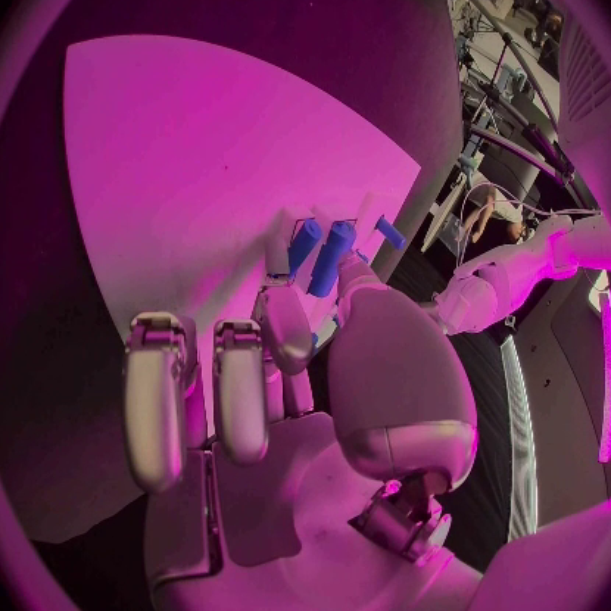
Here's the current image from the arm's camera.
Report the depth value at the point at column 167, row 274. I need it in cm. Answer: 8.9cm
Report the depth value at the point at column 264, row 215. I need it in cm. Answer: 11.7cm
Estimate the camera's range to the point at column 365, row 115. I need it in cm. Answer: 12.1cm
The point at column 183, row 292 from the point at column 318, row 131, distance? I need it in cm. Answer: 11.2cm
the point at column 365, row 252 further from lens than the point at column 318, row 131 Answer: yes
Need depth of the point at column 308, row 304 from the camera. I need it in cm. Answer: 25.3cm
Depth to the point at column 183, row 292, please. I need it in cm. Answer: 10.3cm
